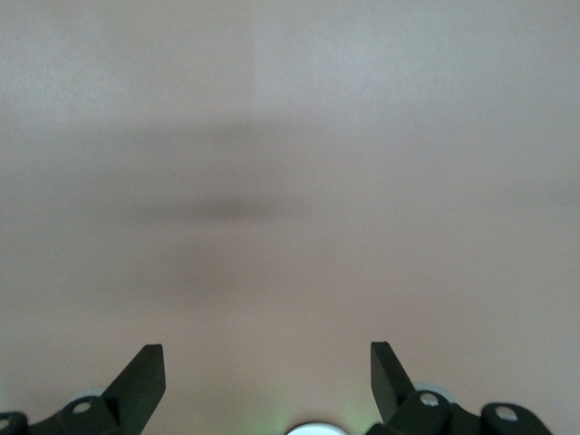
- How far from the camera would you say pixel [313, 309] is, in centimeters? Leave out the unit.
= 61.2
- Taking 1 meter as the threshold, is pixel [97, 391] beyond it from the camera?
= No.
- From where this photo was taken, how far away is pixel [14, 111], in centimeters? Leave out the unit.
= 50.9
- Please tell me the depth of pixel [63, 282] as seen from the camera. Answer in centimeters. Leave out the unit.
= 60.5
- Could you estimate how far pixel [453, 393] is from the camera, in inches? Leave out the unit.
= 26.3
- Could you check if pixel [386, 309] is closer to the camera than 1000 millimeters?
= Yes.
